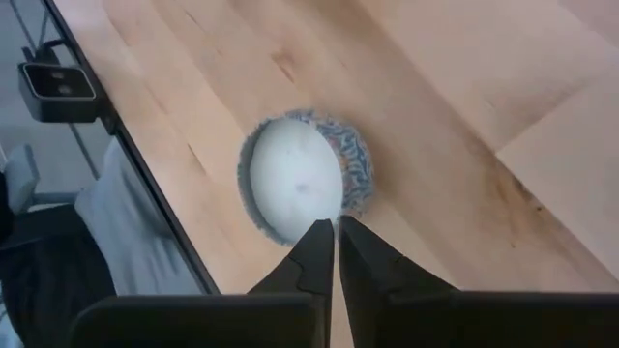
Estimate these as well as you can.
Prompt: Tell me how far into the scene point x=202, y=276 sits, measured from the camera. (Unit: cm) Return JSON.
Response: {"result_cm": 23.7}

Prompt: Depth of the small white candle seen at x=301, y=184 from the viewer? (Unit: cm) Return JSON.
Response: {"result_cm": 13.3}

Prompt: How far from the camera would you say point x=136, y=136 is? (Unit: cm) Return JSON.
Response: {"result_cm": 26.4}

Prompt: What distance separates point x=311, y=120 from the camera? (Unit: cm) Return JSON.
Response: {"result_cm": 12.6}

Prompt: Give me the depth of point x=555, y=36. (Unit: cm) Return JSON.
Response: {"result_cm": 10.5}

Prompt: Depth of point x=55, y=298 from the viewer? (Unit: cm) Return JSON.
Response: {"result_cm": 63.3}

